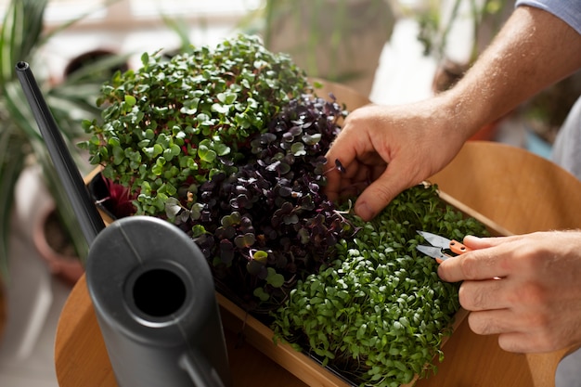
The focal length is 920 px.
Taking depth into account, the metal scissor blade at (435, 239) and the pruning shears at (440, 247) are 0.9 cm apart.
